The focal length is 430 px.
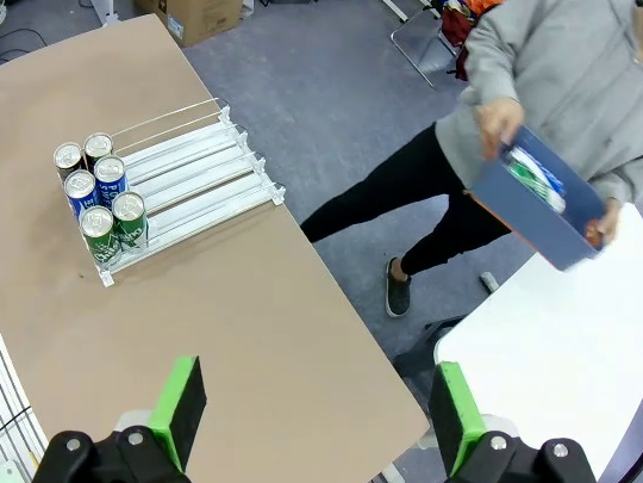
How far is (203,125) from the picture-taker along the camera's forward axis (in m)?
0.869

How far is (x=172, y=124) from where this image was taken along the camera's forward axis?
0.848m

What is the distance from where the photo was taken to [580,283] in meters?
1.046

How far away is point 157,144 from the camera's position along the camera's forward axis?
0.810m

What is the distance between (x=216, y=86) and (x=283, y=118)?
1.284 feet

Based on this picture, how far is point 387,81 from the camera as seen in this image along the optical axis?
246.3 centimetres

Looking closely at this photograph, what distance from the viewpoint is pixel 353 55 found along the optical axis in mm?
2473

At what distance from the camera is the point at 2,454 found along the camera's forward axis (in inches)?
22.93

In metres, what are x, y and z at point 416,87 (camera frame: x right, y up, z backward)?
(0.595, 0.960, -2.525)

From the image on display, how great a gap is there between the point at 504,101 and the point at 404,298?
1.191 metres

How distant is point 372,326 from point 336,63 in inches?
60.58

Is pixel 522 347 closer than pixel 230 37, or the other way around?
pixel 522 347

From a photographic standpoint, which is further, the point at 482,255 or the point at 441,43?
the point at 441,43

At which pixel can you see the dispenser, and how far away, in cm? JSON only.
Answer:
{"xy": [186, 167], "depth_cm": 80.9}

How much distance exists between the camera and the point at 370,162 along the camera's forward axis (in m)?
2.143

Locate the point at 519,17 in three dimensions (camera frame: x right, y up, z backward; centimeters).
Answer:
(42.0, 47.2, -74.9)

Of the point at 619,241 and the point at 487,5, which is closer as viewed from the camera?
the point at 619,241

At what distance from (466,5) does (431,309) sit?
71.01 inches
